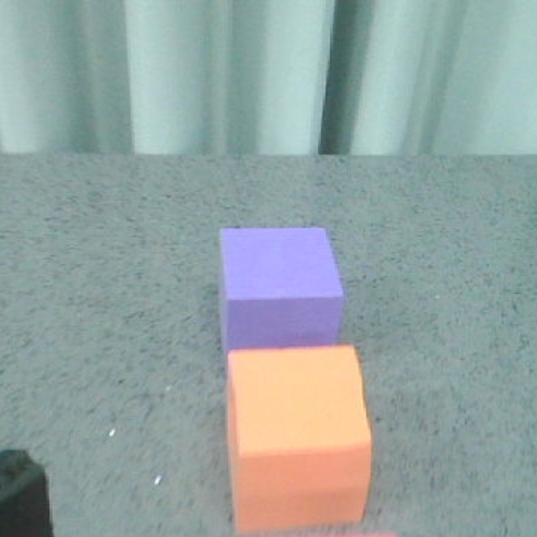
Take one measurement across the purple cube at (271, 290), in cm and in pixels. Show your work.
Real size ~ 6.2 cm
Endpoints: (221, 290), (342, 290)
Size in pixels = 342 - 221 = 121 px
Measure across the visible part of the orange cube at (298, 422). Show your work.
Real size ~ 8.1 cm
Endpoints: (295, 349), (303, 525)
Size in pixels = sqrt((303 - 295)**2 + (525 - 349)**2) = 176 px
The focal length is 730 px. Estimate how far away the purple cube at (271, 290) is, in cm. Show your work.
Distance from the camera = focal length * real size / size in pixels = 730 * 6.2 / 121 = 37.4 cm
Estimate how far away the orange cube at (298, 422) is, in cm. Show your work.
Distance from the camera = focal length * real size / size in pixels = 730 * 8.1 / 176 = 33.6 cm
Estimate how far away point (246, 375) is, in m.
0.327
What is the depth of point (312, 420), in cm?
31.1
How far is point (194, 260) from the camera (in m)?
0.479
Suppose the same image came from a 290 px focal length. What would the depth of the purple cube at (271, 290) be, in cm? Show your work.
Distance from the camera = focal length * real size / size in pixels = 290 * 6.2 / 121 = 14.9 cm
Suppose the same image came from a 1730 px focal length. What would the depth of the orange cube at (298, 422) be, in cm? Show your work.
Distance from the camera = focal length * real size / size in pixels = 1730 * 8.1 / 176 = 79.6 cm
